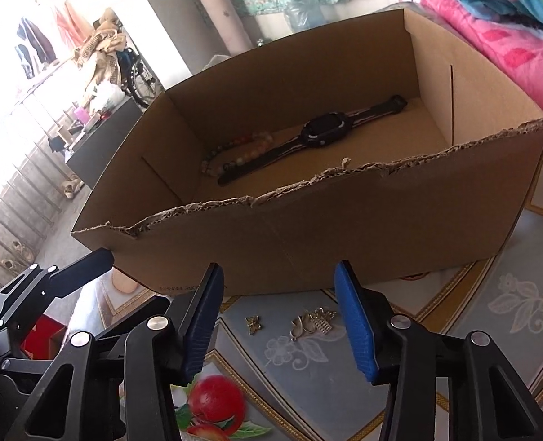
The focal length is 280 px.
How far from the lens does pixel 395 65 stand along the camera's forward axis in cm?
21.3

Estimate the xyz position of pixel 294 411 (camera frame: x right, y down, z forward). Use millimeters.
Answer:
(12, 111, 132)

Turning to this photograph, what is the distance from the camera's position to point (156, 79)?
5.977ft

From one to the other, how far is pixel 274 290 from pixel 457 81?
0.18m

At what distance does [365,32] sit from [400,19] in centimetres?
3.6

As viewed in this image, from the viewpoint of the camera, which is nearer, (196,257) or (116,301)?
(196,257)

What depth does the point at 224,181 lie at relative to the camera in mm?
275

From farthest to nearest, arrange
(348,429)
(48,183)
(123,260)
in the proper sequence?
1. (48,183)
2. (123,260)
3. (348,429)

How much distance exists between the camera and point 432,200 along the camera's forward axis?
0.300 feet

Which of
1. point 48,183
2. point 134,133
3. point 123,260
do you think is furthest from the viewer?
point 48,183

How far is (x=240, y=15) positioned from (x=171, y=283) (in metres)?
2.22

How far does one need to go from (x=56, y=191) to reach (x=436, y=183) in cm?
250.3

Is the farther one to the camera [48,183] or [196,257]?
[48,183]

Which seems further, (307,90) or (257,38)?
(257,38)

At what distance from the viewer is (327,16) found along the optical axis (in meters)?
1.53

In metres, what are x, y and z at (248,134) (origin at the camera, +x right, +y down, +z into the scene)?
(-0.026, -0.097, 0.300)

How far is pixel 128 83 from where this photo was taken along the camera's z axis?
163.4 centimetres

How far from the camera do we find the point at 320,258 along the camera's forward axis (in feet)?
0.44

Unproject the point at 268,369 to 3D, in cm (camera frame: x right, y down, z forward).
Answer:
(-0.3, 9.2, 15.4)

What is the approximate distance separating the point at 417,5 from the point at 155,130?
0.57 metres

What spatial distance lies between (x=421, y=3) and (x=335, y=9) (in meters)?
1.47

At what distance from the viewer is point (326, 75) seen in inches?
9.29

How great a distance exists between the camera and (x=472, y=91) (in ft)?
0.37
